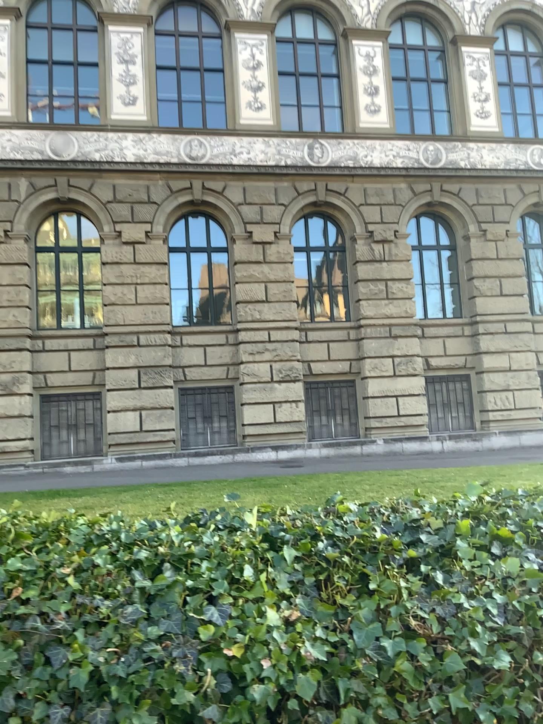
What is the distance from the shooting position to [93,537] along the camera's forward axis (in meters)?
1.81

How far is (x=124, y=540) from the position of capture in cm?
179

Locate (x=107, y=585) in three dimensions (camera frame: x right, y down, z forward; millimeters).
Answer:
(-426, 605, 1568)

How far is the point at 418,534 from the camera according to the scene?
1920 millimetres

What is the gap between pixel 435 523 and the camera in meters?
1.98

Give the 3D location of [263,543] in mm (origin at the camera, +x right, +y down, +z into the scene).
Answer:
(-23, 585, 1857)

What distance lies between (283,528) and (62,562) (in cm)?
69

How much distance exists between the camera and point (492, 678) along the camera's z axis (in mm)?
1458

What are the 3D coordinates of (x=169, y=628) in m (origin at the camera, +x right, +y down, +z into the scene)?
(-0.24, 0.66, 1.44)

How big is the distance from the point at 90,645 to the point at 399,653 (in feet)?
2.44

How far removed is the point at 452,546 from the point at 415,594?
0.89 feet

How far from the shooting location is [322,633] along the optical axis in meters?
1.48

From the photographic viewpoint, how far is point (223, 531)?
1934 millimetres

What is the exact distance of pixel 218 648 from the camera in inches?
56.2

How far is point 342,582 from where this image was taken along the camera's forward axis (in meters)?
1.67
